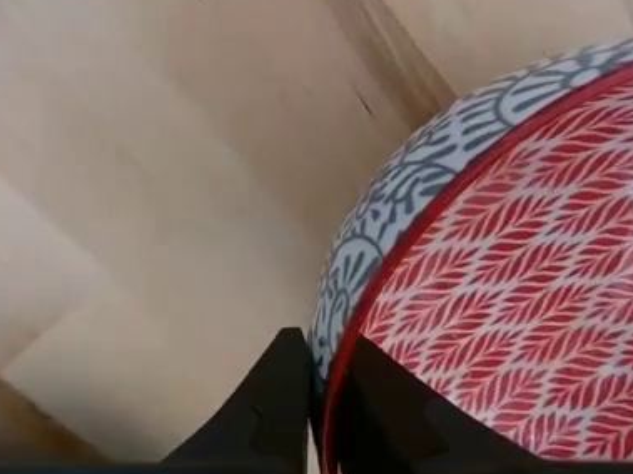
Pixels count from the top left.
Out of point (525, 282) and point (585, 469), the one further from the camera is point (525, 282).
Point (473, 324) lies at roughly 5 inches from the camera.
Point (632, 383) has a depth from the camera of 5 inches.
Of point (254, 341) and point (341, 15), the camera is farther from point (254, 341).
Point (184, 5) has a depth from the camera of 5 inches.
